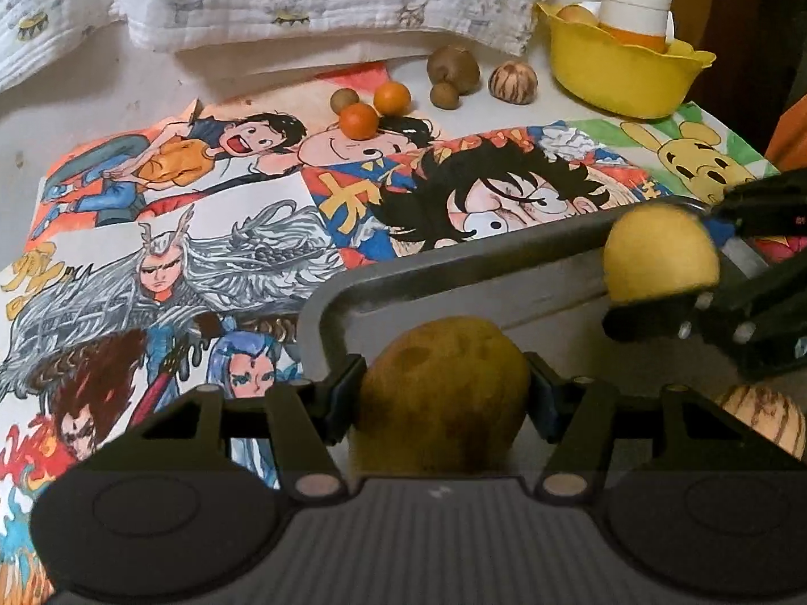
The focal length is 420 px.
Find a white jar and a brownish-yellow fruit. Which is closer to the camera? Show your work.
White jar: pixel (634, 11), depth: about 35.8 cm
Brownish-yellow fruit: pixel (442, 401), depth: about 11.1 cm
Depths: 11.1 < 35.8
Closer to the camera: brownish-yellow fruit
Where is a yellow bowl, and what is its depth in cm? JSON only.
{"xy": [618, 78], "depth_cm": 38.8}
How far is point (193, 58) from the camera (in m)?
0.294
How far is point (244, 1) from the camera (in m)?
0.273
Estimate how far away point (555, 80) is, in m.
0.502
